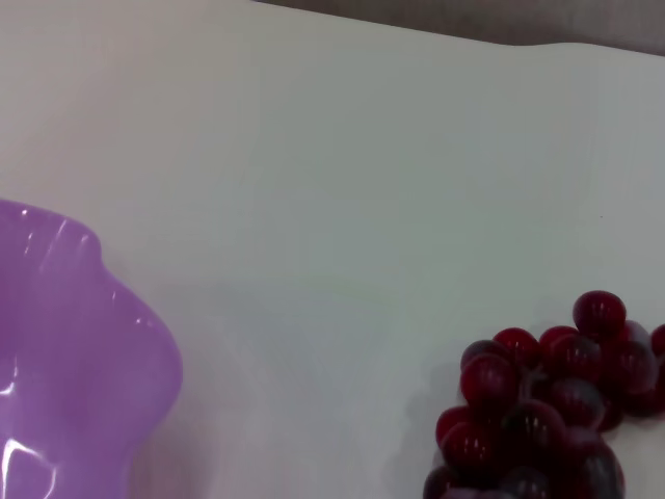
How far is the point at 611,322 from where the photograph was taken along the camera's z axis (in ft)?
0.791

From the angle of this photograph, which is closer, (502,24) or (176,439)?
(176,439)

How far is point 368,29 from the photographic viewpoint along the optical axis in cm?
48.9

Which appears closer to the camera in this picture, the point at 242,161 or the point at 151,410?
the point at 151,410

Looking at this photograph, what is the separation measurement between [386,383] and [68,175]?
0.711 ft

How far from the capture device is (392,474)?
0.223 m

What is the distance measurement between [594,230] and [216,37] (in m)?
0.313

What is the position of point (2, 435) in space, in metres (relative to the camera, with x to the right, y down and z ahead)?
(-0.122, 0.067, 0.230)

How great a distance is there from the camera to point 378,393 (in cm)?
24.8

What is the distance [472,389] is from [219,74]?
31.0 cm

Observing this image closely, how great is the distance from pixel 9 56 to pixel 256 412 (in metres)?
0.357

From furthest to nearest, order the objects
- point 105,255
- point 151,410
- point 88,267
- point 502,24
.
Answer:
point 502,24 > point 105,255 > point 88,267 > point 151,410

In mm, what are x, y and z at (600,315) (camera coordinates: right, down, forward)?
(100, 25, 243)

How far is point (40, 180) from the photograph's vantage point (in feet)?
1.135

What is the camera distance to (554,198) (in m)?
0.343

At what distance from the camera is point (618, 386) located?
9.04 inches

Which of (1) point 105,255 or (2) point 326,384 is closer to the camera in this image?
(2) point 326,384

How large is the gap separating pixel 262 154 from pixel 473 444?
226 millimetres

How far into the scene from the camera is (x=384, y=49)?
46.7 cm

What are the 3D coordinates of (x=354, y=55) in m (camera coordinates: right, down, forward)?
(0.011, -0.143, 0.462)

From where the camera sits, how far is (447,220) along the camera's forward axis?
0.328 m

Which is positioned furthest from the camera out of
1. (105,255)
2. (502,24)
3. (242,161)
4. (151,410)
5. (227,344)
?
(502,24)

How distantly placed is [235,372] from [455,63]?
0.297 meters
